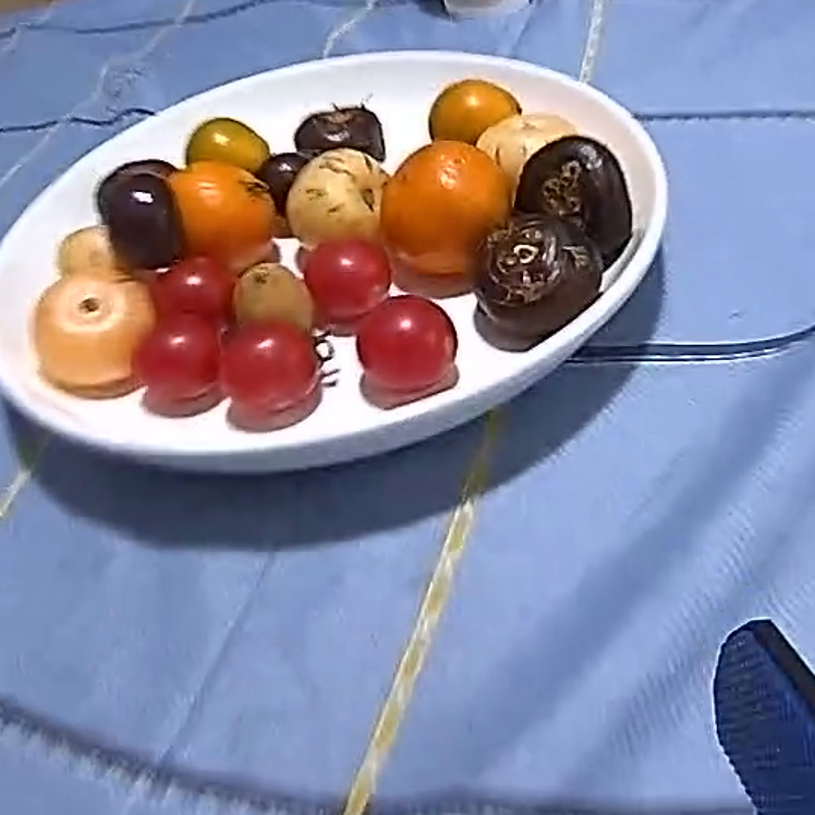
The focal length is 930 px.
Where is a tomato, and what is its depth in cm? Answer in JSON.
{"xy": [404, 342], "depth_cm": 27.5}
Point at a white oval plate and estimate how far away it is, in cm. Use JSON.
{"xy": [396, 82], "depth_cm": 42.2}
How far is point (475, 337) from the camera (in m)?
0.304
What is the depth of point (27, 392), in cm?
28.7
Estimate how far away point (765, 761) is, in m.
0.094
